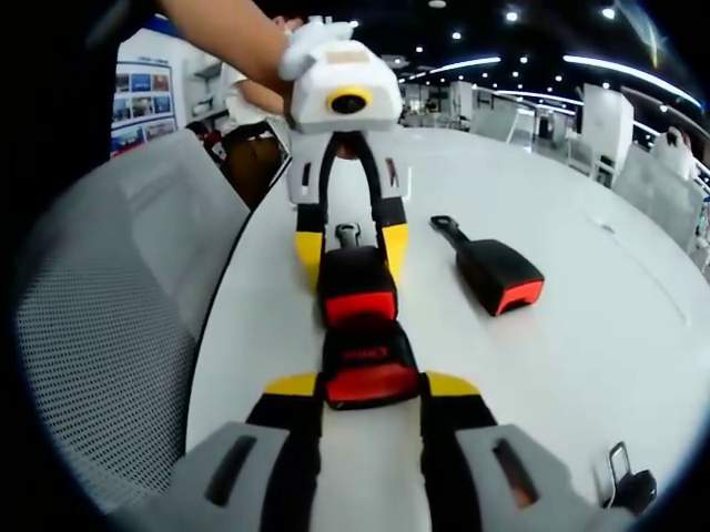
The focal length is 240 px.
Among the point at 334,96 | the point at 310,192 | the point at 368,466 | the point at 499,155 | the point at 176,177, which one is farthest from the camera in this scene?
the point at 499,155

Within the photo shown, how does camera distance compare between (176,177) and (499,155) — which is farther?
(499,155)

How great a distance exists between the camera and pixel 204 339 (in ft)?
0.507

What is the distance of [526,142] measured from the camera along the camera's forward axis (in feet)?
12.995

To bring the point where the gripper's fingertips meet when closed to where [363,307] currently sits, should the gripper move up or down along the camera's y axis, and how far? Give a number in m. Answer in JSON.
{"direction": "up", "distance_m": 0.039}

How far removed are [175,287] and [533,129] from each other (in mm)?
6500

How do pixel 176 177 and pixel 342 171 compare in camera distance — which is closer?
pixel 176 177

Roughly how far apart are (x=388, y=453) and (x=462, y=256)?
0.156 m

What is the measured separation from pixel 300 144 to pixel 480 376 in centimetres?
20.7

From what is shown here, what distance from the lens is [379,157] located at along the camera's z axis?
0.166 metres

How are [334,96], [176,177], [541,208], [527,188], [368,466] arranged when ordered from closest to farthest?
[368,466]
[334,96]
[176,177]
[541,208]
[527,188]

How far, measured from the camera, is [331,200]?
35.0cm

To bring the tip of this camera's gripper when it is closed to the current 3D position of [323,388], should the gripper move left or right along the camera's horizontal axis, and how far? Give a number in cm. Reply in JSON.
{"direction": "left", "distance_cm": 2.4}

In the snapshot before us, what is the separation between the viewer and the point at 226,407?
0.367 ft

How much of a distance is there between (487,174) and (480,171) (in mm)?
32

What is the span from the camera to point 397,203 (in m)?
0.174

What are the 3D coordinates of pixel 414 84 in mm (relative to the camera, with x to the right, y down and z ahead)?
(1308, -4841, 4533)

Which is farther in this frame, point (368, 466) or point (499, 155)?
point (499, 155)

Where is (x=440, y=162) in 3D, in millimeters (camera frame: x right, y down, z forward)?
(196, -277, 526)

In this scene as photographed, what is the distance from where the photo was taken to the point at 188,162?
23.1cm

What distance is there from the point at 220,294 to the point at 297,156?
5.80 inches

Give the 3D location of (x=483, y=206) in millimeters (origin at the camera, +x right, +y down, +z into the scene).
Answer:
(176, -96, 305)

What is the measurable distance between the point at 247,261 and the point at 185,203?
11.7cm

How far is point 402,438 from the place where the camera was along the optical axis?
98mm

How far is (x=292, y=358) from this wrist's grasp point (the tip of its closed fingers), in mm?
54

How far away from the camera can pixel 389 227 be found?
6.82 inches

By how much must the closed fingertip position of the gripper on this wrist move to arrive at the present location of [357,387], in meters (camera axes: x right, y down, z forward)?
(-0.007, -0.006, -0.024)
